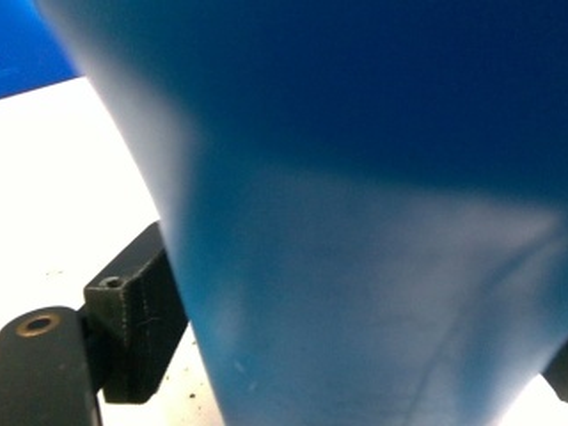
What is the distance between the surface at (34, 132) and the surface at (75, 155), measured point to point?
4.6 cm

I want to know how far the surface at (75, 155) is from the camera.
25.6 cm

distance from the surface at (27, 18) to the surface at (91, 128)?
9.9 cm

Looking at this photo, what's the depth of the surface at (25, 80)?
31.0 cm

